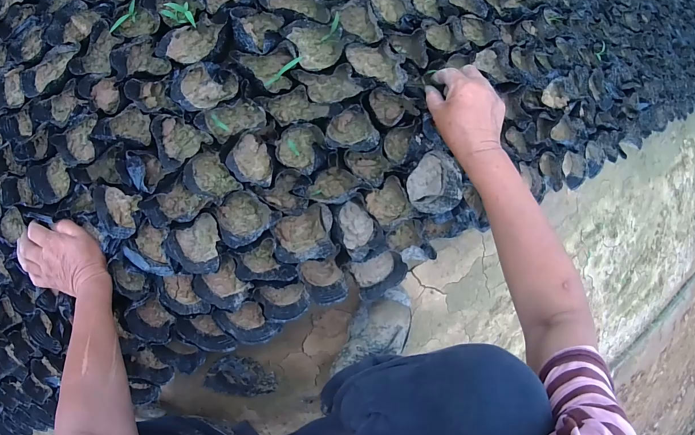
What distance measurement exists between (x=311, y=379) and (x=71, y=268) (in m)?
0.432

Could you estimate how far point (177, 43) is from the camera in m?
0.355

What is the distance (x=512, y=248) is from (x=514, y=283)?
0.039 m

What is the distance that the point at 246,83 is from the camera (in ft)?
1.216

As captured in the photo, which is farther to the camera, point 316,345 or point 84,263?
point 316,345

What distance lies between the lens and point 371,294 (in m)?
0.485

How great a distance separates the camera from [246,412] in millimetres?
550

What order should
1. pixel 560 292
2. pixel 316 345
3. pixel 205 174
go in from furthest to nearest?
pixel 316 345 > pixel 205 174 > pixel 560 292

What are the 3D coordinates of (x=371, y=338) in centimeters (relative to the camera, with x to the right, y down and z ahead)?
(3.6, 18.5, 51.3)

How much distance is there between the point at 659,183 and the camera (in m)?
0.740

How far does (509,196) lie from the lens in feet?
1.156

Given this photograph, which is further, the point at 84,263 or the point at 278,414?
the point at 278,414

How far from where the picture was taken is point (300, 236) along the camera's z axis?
46.0 centimetres

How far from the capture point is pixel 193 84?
37.7cm

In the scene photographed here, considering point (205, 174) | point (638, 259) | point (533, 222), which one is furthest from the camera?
point (638, 259)

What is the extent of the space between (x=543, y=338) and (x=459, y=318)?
0.329 meters

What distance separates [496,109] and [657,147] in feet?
2.628

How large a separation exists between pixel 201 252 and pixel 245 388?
0.885 ft

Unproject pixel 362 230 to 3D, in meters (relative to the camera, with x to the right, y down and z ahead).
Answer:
(0.020, 0.017, 0.470)

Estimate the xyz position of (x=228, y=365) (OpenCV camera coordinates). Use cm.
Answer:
(-19.2, 23.1, 50.0)

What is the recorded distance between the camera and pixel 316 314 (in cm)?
53.7

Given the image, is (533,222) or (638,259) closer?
(533,222)

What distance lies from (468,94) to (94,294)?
0.486 m
